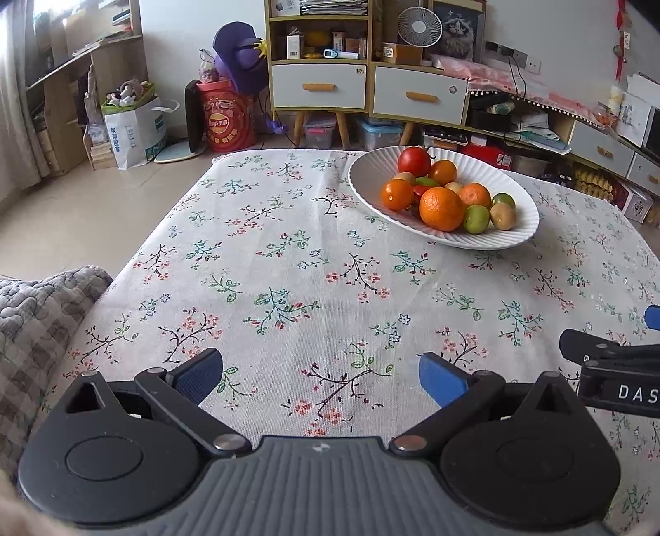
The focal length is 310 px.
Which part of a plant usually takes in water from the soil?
The roots
Figure out whether pixel (389, 286) or pixel (531, 84) is nearer the camera.
Pixel (389, 286).
Are the camera and the red tomato at (414, 161) separated by more than 50 centimetres? Answer yes or no.
No.
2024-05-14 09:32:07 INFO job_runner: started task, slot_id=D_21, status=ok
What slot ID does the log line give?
The log line gives the slot ID as D_21.
Need to know if the floral-cloth table at (288, 268) is further from the camera than the white ribbed plate at (371, 173). Answer yes or no.
No.
What's the z-distance of the drawer cabinet at (367, 86) from the camera?
98.7 centimetres.
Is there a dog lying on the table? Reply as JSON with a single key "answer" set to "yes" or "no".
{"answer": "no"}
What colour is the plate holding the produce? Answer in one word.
White
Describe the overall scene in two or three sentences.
A table covered with a floral cloth stands in a living space, with a plate of mixed fruit and vegetables on it. Behind it are wooden units with drawers, a small fan and assorted household items. Black gripper parts are visible at the bottom and right of the view.
